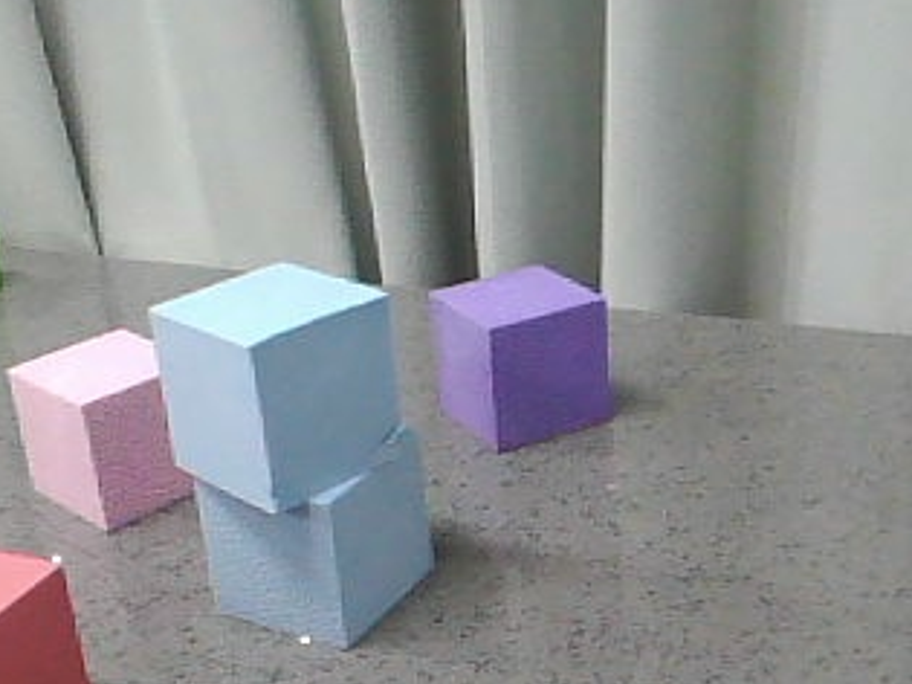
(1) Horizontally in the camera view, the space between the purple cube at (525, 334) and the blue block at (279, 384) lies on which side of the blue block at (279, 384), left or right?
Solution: right
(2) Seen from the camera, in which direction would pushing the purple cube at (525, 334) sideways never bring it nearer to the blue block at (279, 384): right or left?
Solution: right
